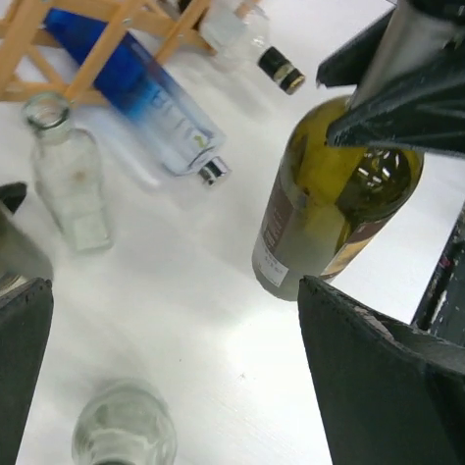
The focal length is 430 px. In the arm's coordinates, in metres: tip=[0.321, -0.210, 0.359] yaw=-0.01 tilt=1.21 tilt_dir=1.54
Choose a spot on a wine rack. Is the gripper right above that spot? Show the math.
Wine rack: pixel (176, 30)
Where the gripper would land: (160, 345)
Gap right in the image ≈ 0.015 m
Gap up in the image ≈ 0.350 m
Image right, in the arm's axes = (cos(yaw), sin(yaw)) = (cos(-0.01), sin(-0.01)) = (1.000, -0.010)
Image up, in the arm's axes = (-sin(yaw), cos(yaw)) = (0.010, 1.000)
Move = gap right × image right + gap up × image up = 0.015 × (1.000, -0.010) + 0.350 × (0.010, 1.000) = (0.018, 0.350) m
Goal = tip + move = (0.321, -0.210) + (0.018, 0.350) = (0.339, 0.140) m
Length of the move = √(0.018² + 0.350²) = 0.350 m
Lined up (within 0.02 m)? 0.350 ≥ 0.02, so no
